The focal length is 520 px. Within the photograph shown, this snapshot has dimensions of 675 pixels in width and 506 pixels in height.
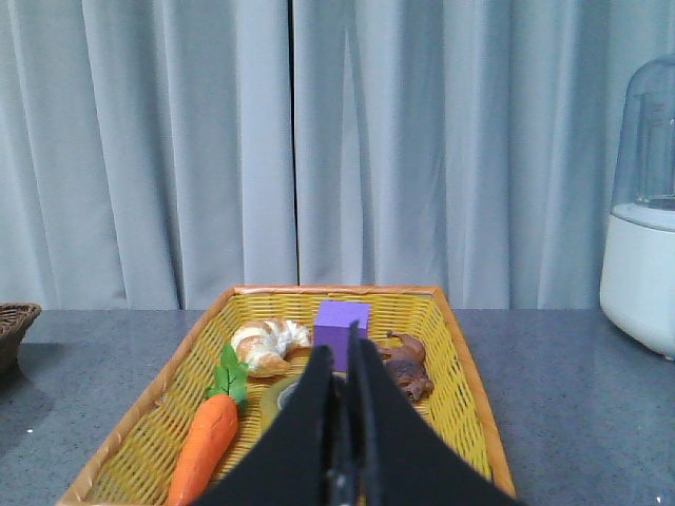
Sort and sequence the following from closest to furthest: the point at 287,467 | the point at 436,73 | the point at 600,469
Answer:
the point at 287,467 < the point at 600,469 < the point at 436,73

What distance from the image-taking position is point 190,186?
800mm

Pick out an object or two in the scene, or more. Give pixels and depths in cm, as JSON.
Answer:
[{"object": "toy carrot", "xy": [204, 448], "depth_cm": 42.8}, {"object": "brown toy", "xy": [407, 371], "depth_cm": 54.2}, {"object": "yellow basket", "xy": [464, 369], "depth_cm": 47.8}, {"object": "white appliance", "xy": [642, 265], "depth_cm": 63.0}, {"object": "tape", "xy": [276, 395], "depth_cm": 45.9}, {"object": "croissant", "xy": [269, 345], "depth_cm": 57.9}]

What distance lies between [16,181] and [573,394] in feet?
2.705

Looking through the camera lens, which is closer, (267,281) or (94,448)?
(94,448)

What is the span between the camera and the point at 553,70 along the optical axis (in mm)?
728

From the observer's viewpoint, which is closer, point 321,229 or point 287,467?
point 287,467

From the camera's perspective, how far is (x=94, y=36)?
739 mm

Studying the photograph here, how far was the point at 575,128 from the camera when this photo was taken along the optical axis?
74.3 centimetres

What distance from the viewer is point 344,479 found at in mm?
99

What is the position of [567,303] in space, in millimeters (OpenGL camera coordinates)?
(364, -97, -815)

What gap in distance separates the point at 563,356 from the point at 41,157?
79.3 cm

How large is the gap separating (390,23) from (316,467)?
2.351 feet

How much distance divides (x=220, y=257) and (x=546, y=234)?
507 millimetres

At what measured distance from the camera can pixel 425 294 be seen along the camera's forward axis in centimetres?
66.6

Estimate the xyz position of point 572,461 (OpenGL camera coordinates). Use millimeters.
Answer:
(207, -192, -457)

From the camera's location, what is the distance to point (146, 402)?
45.1cm

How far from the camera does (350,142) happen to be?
0.778 meters
